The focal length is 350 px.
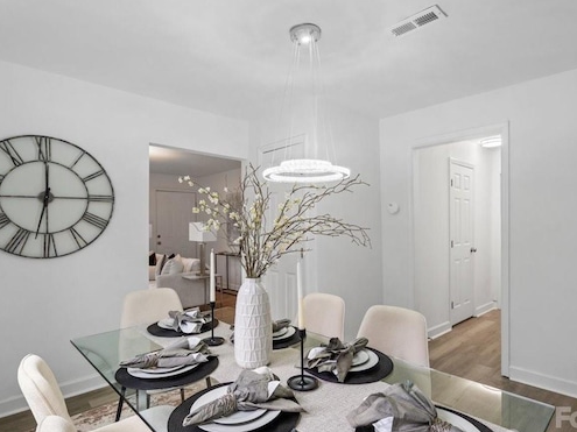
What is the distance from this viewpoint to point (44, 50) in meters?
2.37

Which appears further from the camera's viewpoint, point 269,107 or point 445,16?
point 269,107

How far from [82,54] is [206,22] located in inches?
38.6

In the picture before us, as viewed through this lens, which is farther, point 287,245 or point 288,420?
point 287,245

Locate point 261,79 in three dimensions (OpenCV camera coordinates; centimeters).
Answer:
(-21, -107, 279)

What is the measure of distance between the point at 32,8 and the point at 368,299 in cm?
337

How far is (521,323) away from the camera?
9.11ft

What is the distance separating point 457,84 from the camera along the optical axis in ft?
9.36

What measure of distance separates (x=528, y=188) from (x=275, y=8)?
2.37 m

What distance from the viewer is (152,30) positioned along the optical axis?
2113 mm

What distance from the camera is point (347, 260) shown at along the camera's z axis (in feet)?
11.1

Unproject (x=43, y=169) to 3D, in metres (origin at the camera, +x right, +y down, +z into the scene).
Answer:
(-1.79, -0.34, 2.65)

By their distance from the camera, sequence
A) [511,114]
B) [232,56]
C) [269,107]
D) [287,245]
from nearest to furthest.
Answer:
1. [287,245]
2. [232,56]
3. [511,114]
4. [269,107]

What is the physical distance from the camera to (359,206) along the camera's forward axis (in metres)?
3.53

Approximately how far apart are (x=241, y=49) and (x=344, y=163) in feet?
4.95

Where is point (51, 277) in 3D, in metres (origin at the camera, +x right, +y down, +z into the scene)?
(-1.76, 0.47, 2.66)

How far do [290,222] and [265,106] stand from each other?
7.48ft

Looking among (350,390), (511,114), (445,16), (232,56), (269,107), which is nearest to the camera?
(350,390)

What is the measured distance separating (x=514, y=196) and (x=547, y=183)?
24 cm

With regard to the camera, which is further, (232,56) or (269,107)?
(269,107)

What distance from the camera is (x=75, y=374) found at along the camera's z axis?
8.89 ft

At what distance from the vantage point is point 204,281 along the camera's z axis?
5.55m

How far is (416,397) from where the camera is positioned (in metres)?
0.94
